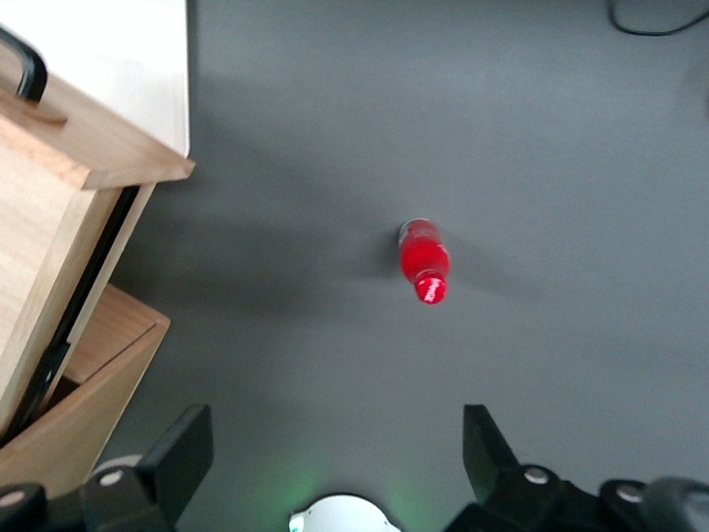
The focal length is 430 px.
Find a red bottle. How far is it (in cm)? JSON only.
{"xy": [425, 263], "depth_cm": 42.0}
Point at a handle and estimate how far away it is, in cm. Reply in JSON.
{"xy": [28, 69], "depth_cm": 26.9}
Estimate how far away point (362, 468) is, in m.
0.692
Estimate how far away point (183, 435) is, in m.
0.123
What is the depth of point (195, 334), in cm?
63.1
